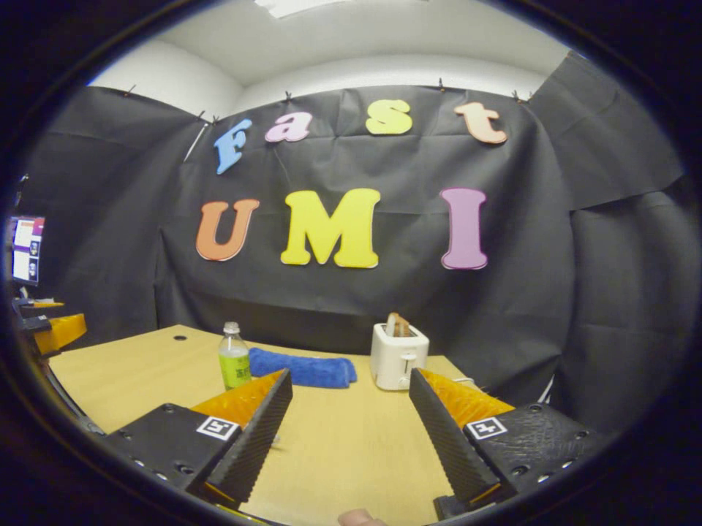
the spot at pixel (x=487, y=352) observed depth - 63.2 cm
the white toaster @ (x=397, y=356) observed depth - 51.4 cm
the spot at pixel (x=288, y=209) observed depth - 85.6 cm
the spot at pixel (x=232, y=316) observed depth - 82.9 cm
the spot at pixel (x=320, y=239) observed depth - 81.4 cm
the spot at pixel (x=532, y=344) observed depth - 55.4 cm
